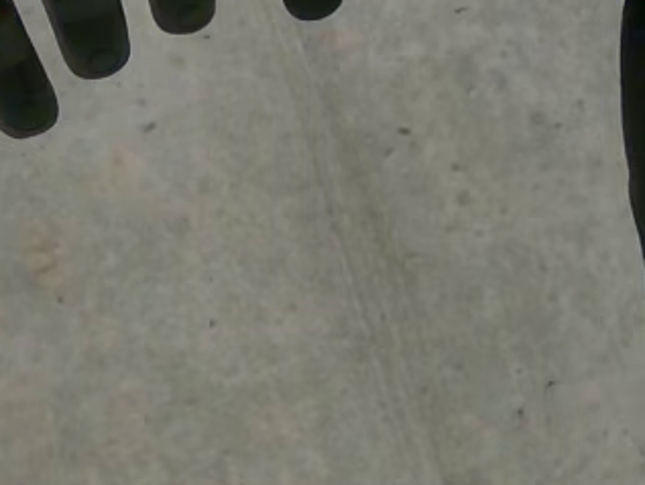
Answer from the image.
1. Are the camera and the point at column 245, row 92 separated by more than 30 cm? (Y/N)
Y
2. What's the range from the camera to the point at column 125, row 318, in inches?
25.7 in
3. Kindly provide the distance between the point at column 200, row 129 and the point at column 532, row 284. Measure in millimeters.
322 mm
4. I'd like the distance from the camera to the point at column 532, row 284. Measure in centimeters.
72.0 cm
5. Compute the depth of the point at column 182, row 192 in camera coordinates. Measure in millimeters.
674 mm
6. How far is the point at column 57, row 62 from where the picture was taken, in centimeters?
67.0 cm
